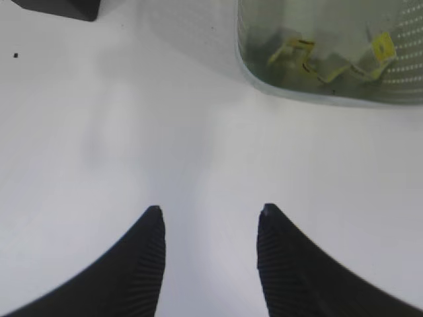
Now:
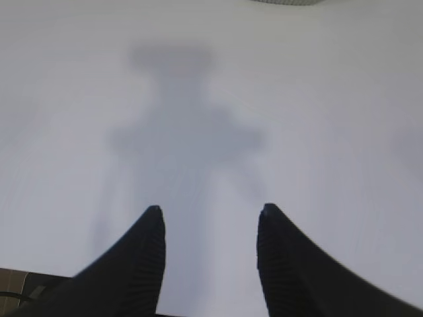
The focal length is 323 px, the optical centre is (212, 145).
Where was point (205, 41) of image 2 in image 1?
[208, 142]
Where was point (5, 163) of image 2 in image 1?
out of view
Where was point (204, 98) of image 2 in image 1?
[207, 216]
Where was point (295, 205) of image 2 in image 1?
out of view
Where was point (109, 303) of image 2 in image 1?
on the gripper
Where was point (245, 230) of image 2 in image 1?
out of view
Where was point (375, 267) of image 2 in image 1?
out of view
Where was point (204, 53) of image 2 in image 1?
[207, 157]
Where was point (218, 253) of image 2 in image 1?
out of view
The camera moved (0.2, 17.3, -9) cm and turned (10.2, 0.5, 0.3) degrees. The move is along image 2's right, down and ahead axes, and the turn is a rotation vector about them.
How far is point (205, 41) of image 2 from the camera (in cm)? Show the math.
In image 1: (208, 142)
Lens distortion: small
With the camera's turn undone = (208, 142) rotated by (-10.2, -0.5, -0.3) degrees = (205, 200)
Disparity in y = 200 - 41 = 159 px
Pixels from centre = 200 - 145 = 55 px
Depth = (focal length * move down - pixels from centre * move ahead) / disparity = (323 * 17.3 - 55 * (-9)) / 159 = (5587.9 - (-495)) / 159 = 6082.9 / 159 = 38.3 cm
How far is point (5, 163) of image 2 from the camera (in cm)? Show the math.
In image 1: out of view, so can't triangulate
Estimated depth: about 37.2 cm
